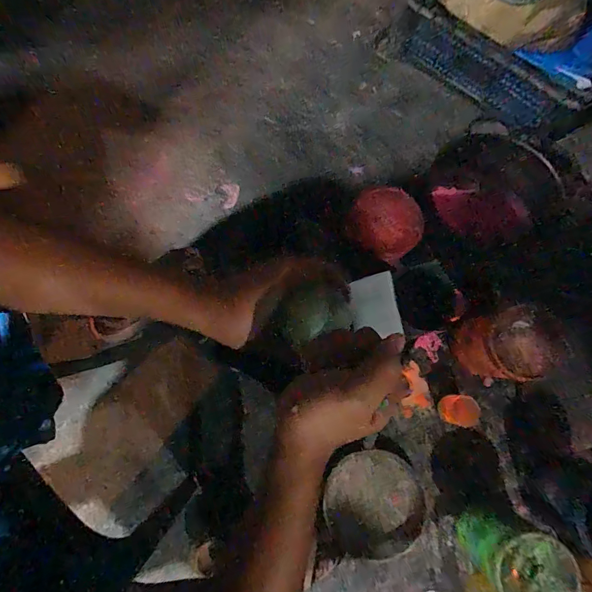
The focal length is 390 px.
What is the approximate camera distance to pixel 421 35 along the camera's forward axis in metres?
0.967

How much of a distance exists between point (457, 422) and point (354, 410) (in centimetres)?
64.9

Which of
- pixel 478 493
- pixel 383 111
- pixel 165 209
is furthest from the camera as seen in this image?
pixel 383 111

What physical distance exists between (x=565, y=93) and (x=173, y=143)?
913 mm

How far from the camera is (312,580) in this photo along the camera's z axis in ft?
2.419

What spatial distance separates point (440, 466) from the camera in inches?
31.66

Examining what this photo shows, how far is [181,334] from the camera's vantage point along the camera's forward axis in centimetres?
86.7

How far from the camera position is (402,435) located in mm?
831

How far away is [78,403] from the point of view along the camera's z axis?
82.7cm

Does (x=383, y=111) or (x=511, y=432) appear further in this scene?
(x=383, y=111)

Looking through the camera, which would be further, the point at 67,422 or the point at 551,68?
the point at 551,68

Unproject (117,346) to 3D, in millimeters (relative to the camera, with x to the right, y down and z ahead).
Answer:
(-384, 107, 836)

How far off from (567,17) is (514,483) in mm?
1012

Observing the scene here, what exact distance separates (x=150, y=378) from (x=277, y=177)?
1.803ft

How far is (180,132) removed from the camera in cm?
88.6

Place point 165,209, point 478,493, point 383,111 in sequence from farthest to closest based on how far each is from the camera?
point 383,111, point 165,209, point 478,493

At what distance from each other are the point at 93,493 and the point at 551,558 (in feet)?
2.732

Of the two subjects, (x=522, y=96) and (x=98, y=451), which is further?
(x=522, y=96)

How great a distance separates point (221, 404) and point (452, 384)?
496mm

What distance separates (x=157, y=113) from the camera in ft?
2.830

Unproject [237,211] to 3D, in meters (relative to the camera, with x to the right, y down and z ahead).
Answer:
(-0.140, -0.201, 0.928)

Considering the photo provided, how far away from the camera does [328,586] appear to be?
29.39 inches

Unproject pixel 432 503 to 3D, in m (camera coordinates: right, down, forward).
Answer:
(0.271, 0.414, 0.787)
